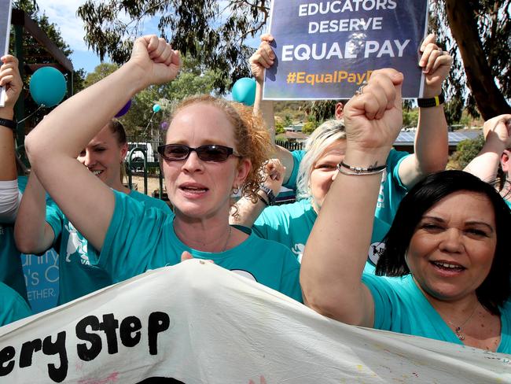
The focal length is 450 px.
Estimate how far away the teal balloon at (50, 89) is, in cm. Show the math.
Edges: (48, 66), (48, 107)
True size ≈ 30.1 cm
Apparent size = 107 − 66 = 41 px
Depth = focal length × true size / apparent size = 450 × 30.1 / 41 = 330.4 cm
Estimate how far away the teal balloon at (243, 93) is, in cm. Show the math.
Edges: (246, 77), (246, 105)
True size ≈ 18.6 cm
Apparent size = 105 − 77 = 28 px
Depth = focal length × true size / apparent size = 450 × 18.6 / 28 = 298.9 cm
